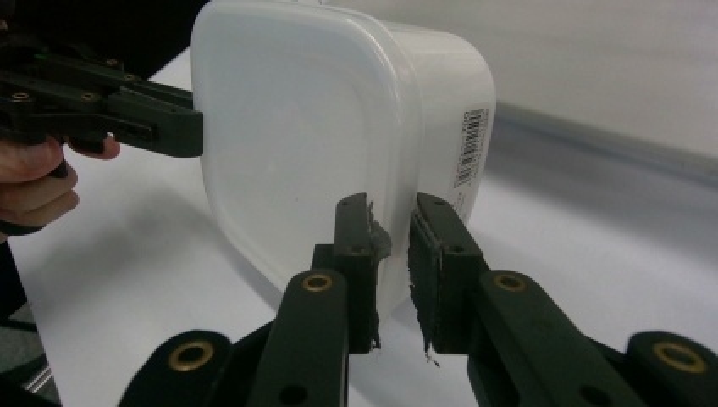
1. How far does the spot at (53, 183) lie from the point of view of this shot? I need it in millimeters.
202
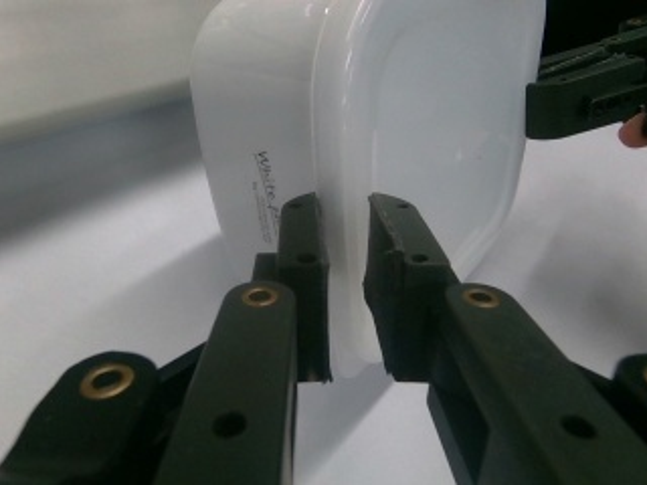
2. How far does the spot at (114, 116) lie from the point of view of this shot? I need it in millimeters.
208
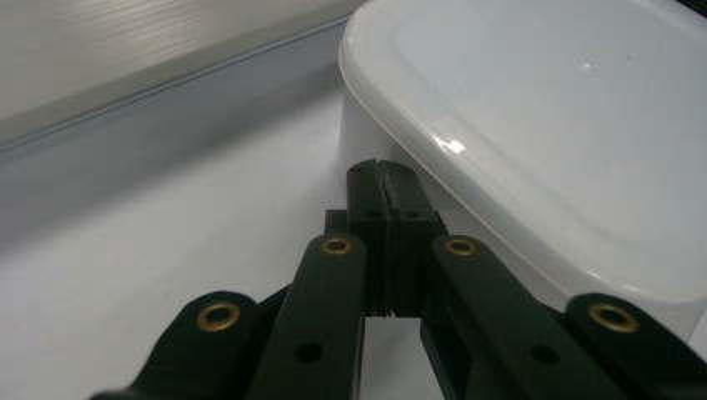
3. How far does the spot at (69, 304) lie from the point of view of this shot? I need it in millimeters.
114
